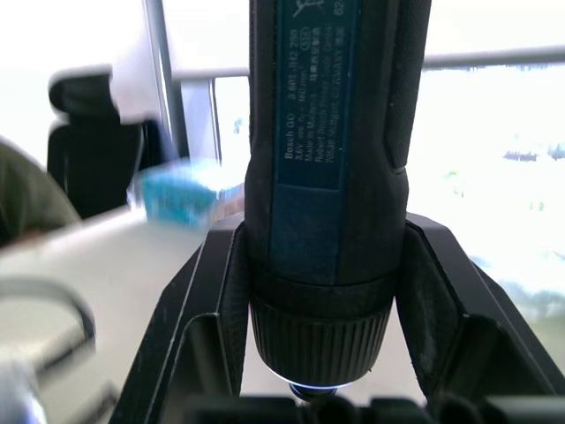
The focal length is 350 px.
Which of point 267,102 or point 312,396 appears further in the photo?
point 312,396

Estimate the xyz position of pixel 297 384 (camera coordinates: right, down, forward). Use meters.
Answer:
(0.004, 0.045, 0.090)

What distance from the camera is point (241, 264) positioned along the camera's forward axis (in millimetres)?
76

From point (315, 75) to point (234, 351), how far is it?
0.054 metres

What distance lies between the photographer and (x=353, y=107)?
6.1cm

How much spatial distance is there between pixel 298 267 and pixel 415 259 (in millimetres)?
25

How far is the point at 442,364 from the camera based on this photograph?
0.063 metres

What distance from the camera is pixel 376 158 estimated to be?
63 millimetres

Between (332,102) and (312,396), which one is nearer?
(332,102)

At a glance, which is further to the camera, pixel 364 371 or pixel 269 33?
pixel 364 371

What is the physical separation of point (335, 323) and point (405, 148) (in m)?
0.040

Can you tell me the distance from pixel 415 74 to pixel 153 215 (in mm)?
723

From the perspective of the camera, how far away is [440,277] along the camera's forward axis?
0.064m

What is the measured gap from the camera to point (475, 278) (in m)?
0.063

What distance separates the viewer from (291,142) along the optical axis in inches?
2.55

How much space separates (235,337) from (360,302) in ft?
0.090

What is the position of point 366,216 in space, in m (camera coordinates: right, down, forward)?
(0.017, 0.001, 0.068)

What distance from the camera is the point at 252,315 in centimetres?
8.9

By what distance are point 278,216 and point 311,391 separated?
0.167 feet

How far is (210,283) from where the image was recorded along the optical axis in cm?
6.4

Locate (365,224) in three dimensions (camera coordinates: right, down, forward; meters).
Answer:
(0.016, 0.003, 0.069)
